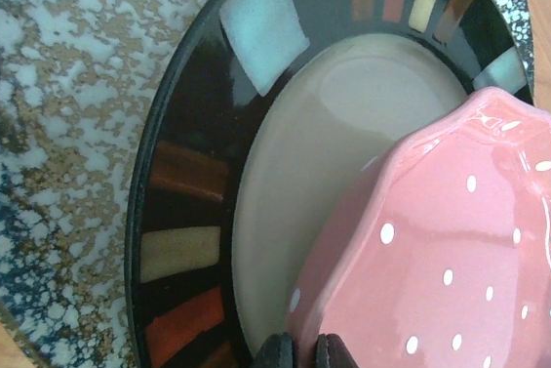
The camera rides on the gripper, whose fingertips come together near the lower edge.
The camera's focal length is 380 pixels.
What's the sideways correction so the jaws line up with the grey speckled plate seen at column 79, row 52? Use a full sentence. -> I need to move sideways to line up with the grey speckled plate seen at column 79, row 52, and the move is 5.7 centimeters left.
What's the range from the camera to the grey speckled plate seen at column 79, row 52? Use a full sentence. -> In this image, the depth of the grey speckled plate seen at column 79, row 52 is roughly 9.7 centimeters.
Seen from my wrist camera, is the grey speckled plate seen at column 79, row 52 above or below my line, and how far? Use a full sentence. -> In the gripper frame, the vertical correction needed to align with the grey speckled plate seen at column 79, row 52 is 7.0 centimeters up.
